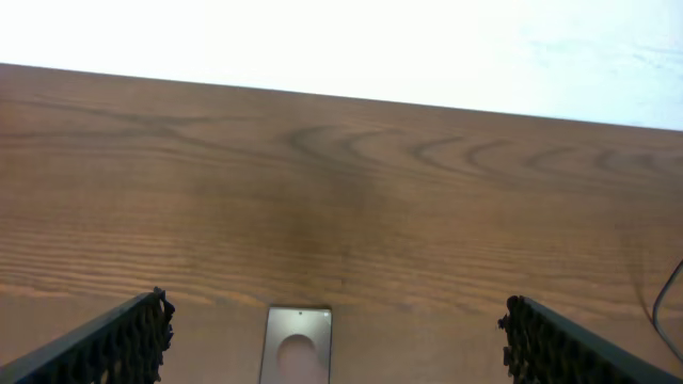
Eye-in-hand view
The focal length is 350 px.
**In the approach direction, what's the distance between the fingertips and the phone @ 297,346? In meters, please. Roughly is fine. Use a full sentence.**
The remaining forward travel before the fingers are even with the phone @ 297,346 is 0.21 m.

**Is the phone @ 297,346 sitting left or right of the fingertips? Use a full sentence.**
From the hand's current position, the phone @ 297,346 is to the left.

